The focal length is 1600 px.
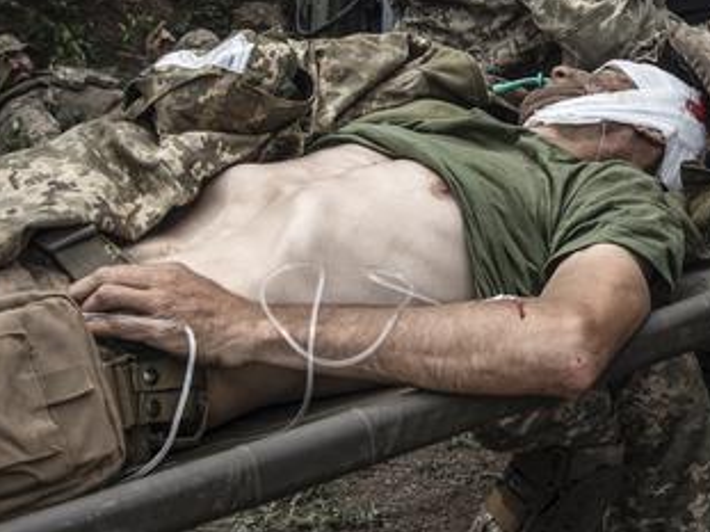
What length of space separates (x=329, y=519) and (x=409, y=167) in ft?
4.50

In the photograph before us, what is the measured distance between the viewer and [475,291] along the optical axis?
2610 mm

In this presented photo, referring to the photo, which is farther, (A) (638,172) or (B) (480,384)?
(A) (638,172)

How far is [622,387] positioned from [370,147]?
0.64 metres

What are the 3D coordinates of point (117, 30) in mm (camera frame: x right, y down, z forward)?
(-946, -946, 6518)

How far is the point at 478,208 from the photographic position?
264cm

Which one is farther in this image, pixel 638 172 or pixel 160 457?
pixel 638 172

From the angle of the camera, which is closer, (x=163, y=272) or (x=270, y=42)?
(x=163, y=272)

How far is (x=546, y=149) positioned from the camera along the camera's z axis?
283 cm

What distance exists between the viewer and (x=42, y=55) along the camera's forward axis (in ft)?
20.3

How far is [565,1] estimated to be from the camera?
3.30 m

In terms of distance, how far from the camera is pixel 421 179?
2676 millimetres

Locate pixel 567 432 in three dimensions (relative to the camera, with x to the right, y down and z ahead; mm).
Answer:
(361, 282, 2731)

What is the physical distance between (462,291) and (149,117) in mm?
627

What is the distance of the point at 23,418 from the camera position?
2.08 metres

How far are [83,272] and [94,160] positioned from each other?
0.23 metres

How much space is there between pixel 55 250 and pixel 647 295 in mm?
892

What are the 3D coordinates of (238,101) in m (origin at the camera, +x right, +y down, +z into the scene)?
(-0.20, -0.28, 2.78)

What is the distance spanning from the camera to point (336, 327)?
2348mm

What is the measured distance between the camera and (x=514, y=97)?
10.7ft

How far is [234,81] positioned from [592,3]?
90 cm
